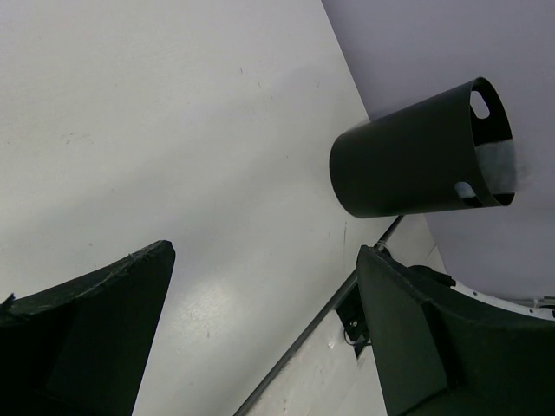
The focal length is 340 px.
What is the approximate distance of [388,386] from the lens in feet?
0.348

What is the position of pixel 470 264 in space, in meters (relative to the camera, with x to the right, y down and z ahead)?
(0.470, 0.130, 0.823)

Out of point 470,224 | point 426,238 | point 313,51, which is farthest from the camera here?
point 426,238

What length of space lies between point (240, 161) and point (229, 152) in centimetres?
2.1

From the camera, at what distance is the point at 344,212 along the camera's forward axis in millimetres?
632

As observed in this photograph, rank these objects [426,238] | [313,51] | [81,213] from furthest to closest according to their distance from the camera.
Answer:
[426,238] → [313,51] → [81,213]

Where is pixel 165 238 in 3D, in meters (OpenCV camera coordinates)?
(-0.132, 0.032, 0.401)

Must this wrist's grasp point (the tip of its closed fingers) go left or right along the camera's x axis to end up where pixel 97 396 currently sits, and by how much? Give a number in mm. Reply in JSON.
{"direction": "left", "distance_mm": 43}

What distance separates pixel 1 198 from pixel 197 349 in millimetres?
258

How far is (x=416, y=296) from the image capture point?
0.283 feet

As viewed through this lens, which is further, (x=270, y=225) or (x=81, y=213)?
(x=270, y=225)

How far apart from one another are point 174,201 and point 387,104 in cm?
53.2

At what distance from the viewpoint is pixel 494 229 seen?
74.0 cm

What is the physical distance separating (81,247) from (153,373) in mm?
157

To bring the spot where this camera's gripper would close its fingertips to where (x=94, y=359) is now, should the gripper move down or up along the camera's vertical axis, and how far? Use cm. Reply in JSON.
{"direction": "down", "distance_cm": 2.3}

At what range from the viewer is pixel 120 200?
373 mm

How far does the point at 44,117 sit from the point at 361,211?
489mm

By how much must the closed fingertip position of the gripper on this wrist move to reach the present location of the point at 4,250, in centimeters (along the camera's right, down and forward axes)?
(-23.9, 1.8, 15.3)

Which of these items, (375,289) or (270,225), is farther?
(270,225)

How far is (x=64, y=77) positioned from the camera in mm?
352

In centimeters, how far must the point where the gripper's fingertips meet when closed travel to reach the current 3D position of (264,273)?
35.1

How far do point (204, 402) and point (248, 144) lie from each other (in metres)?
0.345

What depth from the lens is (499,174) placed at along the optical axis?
546 millimetres

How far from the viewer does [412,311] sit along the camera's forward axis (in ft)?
0.286

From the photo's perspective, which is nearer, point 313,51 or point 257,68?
point 257,68

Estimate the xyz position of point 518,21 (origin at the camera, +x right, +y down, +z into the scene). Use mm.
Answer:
(385, -304, 540)

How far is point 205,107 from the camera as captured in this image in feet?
1.514
